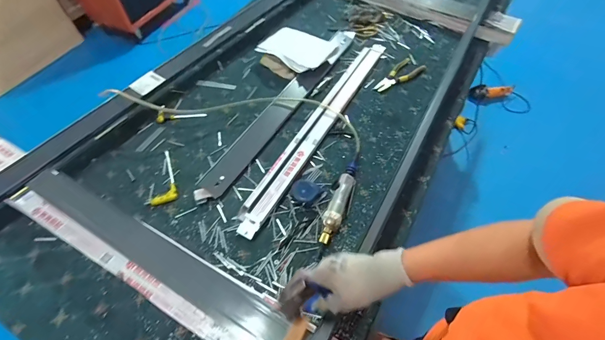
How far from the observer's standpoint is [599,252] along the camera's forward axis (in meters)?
0.246

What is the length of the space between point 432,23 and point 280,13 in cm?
57.6

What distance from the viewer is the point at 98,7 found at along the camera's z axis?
209.2 cm

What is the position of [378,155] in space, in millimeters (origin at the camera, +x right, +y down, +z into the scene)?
(205, -39, 832)

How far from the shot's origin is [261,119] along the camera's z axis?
2.831 feet

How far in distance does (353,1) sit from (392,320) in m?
1.258

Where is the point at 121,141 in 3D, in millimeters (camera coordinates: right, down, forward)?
(-509, -81, 868)

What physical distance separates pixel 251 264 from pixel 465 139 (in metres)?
1.691

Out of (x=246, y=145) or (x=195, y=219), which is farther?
(x=246, y=145)

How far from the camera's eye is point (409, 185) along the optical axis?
0.765 m

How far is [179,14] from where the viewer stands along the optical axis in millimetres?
2396

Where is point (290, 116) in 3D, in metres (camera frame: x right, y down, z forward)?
(-0.035, -0.156, 0.895)

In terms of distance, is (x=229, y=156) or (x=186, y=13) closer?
(x=229, y=156)

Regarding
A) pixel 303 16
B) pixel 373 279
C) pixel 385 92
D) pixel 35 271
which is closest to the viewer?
pixel 373 279

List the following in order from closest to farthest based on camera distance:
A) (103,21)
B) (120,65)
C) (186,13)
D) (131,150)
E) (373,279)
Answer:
(373,279), (131,150), (120,65), (103,21), (186,13)

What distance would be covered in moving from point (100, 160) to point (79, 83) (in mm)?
1339

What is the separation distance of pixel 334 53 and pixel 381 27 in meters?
0.271

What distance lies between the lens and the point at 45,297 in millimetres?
634

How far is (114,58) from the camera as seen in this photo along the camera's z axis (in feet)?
6.423

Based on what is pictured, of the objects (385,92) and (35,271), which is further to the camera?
(385,92)

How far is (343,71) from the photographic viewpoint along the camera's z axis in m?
1.015

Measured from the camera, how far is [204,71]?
100.6 centimetres

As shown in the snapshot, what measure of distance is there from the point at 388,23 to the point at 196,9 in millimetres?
1899
